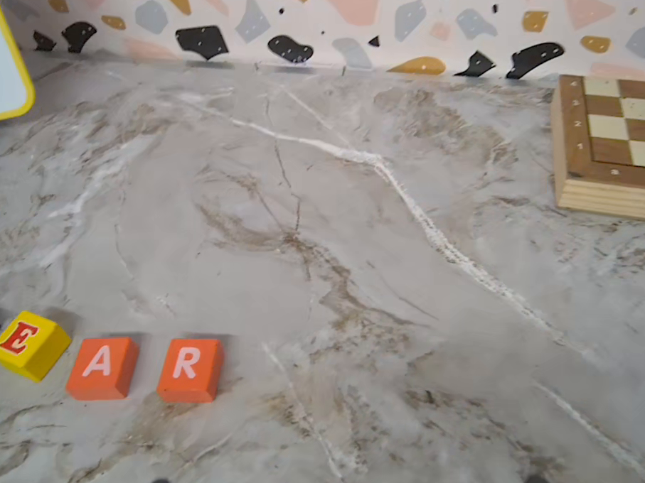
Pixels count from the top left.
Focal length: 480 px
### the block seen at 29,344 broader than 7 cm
nope

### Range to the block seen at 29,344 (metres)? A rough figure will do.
0.28 m

